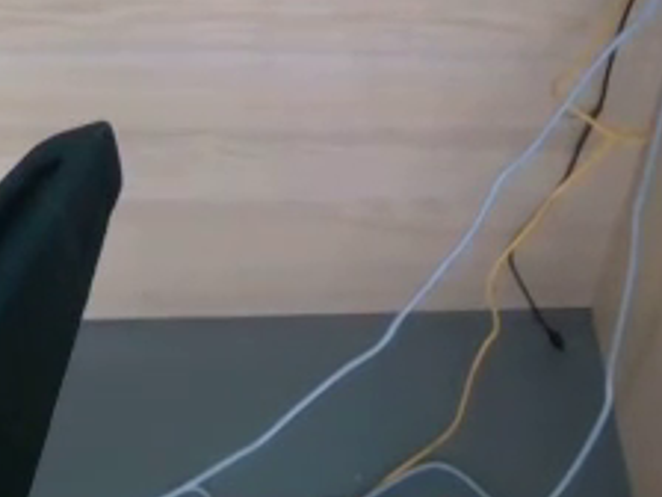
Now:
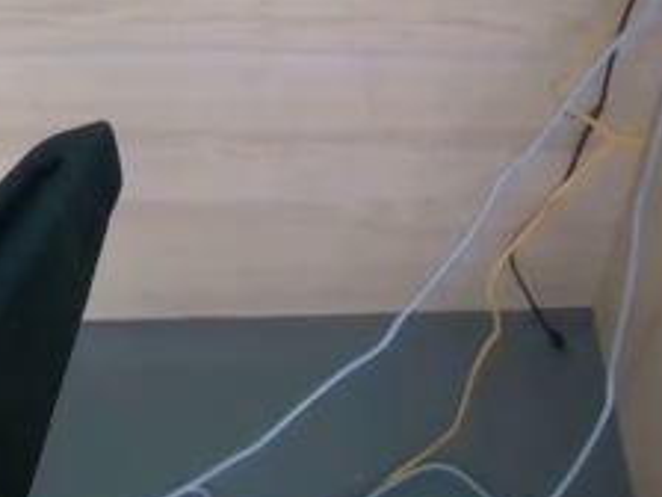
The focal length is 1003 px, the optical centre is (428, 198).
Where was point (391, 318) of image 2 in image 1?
[390, 317]
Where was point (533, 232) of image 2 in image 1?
[532, 231]
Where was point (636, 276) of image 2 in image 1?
[636, 276]
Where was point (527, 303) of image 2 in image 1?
[526, 302]
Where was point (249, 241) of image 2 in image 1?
[248, 240]
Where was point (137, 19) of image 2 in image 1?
[136, 18]
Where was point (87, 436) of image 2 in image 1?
[85, 435]
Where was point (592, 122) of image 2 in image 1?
[591, 122]
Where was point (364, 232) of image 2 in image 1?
[364, 231]
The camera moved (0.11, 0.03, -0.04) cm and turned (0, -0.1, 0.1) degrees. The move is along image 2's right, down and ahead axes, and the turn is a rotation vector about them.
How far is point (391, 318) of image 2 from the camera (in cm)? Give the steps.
In image 1: (390, 317)
Lens distortion: small
With the camera's turn undone = (390, 317) rotated by (0, 0.1, -0.1) degrees = (392, 317)
Parallax in x = 392 - 391 = 1 px, too small to triangulate
Depth by eye ≈ 125.7 cm
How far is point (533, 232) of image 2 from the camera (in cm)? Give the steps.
In image 1: (532, 231)
Lens distortion: small
With the camera's turn undone = (532, 231) rotated by (0, 0.1, -0.1) degrees = (534, 231)
Parallax in x = 534 - 533 = 1 px, too small to triangulate
Depth by eye ≈ 117.8 cm
